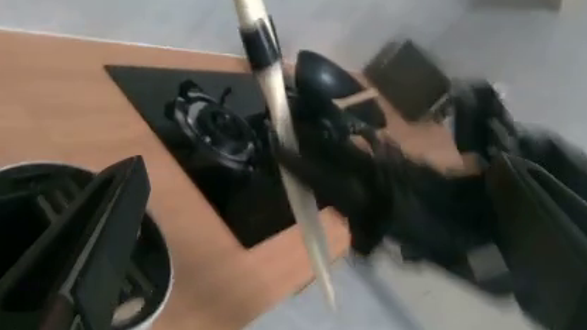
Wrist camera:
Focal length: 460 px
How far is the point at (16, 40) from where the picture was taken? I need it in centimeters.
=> around 68.2cm
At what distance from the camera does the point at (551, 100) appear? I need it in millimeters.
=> around 1812mm
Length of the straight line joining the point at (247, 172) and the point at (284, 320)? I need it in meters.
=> around 1.103m
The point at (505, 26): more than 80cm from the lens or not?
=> yes
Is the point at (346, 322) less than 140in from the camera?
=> yes
